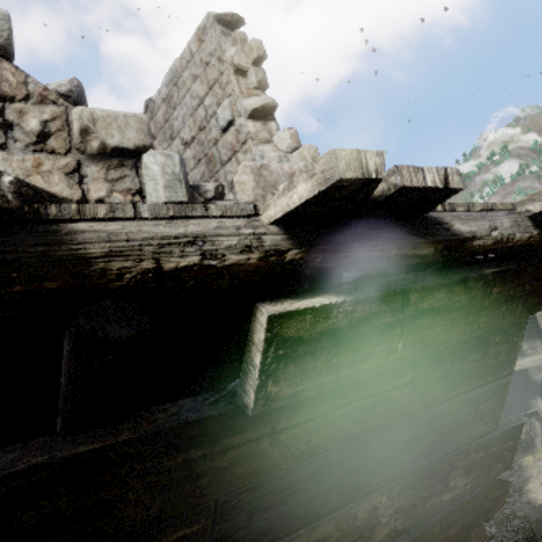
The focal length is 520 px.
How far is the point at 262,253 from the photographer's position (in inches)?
85.9

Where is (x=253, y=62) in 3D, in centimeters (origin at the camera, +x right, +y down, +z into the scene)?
(-25, -306, 745)

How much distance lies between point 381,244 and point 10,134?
2864 millimetres

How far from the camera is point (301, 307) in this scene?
2.28 meters

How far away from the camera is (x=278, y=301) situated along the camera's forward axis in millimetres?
2325

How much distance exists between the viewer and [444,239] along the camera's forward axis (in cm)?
278

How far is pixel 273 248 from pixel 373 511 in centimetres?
214

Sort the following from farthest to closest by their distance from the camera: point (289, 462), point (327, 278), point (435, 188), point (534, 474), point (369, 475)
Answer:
point (534, 474)
point (369, 475)
point (289, 462)
point (327, 278)
point (435, 188)

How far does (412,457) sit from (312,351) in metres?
1.62

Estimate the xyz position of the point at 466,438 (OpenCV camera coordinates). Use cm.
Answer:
(146, 123, 390)

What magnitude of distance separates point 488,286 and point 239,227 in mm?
1829

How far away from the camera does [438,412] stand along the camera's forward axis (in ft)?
11.6

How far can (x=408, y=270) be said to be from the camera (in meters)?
3.16

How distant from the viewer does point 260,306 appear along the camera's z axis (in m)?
2.25

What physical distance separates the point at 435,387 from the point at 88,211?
2.41 meters

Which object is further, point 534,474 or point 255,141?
point 534,474

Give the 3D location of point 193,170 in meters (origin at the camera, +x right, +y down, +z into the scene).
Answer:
(-1.21, -1.66, 8.61)

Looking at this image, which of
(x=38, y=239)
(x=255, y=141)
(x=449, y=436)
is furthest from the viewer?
(x=255, y=141)

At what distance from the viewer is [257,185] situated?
478 cm

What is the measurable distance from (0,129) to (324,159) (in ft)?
9.72

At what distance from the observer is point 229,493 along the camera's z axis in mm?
2659

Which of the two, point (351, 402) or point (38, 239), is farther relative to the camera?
point (351, 402)

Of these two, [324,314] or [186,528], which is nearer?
[324,314]
